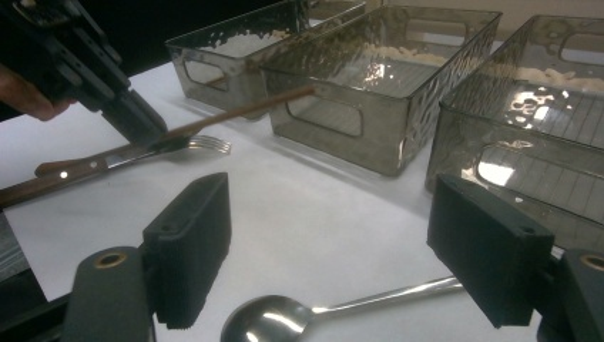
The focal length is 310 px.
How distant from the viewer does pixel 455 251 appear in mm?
89

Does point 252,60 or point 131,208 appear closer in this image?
point 131,208

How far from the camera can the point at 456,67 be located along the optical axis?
0.286 m

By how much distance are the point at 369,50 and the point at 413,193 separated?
0.958 ft

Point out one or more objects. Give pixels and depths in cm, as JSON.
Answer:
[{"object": "spoon", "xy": [285, 319], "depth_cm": 18.4}]

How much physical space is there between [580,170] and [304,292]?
17.1 centimetres

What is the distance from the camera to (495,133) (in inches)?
7.34

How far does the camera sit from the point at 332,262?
8.32 inches

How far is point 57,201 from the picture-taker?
0.291 metres

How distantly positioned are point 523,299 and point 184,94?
18.20 inches

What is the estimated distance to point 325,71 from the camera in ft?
1.297

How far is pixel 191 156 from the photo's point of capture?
327 mm

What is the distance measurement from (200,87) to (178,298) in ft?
1.250

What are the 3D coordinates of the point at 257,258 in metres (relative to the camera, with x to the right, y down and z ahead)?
(-0.031, 0.062, 0.220)

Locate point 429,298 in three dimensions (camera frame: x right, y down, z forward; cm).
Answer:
(7.7, 7.7, 18.5)

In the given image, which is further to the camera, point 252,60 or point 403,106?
point 252,60

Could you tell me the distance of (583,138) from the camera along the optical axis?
0.929 ft

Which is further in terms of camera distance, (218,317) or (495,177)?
(495,177)
